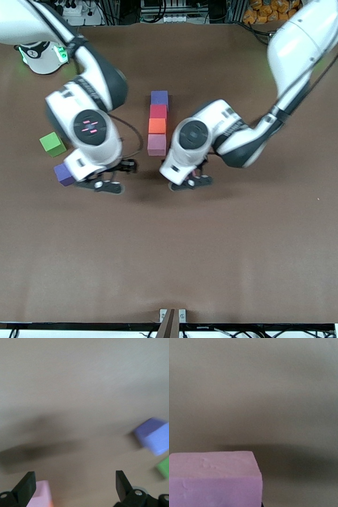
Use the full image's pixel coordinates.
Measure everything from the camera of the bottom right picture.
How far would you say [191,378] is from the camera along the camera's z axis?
208 millimetres

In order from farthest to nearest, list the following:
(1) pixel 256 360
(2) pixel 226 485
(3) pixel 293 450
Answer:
(3) pixel 293 450 → (1) pixel 256 360 → (2) pixel 226 485

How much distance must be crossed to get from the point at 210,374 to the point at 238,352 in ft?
0.109

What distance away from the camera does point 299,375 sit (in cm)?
22.1

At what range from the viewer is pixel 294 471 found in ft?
0.800

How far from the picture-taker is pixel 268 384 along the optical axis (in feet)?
0.719

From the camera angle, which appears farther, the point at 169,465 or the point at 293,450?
the point at 293,450

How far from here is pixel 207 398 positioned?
214mm

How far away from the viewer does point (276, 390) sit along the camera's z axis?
0.222m

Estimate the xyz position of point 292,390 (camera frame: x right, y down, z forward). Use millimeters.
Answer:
(37, -31, 224)

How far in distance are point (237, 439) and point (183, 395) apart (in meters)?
0.070

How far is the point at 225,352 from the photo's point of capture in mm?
207

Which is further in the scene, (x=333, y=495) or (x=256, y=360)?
(x=333, y=495)

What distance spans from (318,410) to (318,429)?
20 mm

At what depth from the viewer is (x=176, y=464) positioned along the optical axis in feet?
0.429

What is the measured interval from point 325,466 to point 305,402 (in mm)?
74

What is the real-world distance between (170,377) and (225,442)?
0.272 feet

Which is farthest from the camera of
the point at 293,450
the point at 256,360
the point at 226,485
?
the point at 293,450

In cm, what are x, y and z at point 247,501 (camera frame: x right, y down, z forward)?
(-0.3, 4.1, 11.4)

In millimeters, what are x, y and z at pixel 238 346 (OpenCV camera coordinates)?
(-14, -69, 207)

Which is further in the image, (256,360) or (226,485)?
(256,360)

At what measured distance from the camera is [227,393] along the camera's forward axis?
0.708 feet
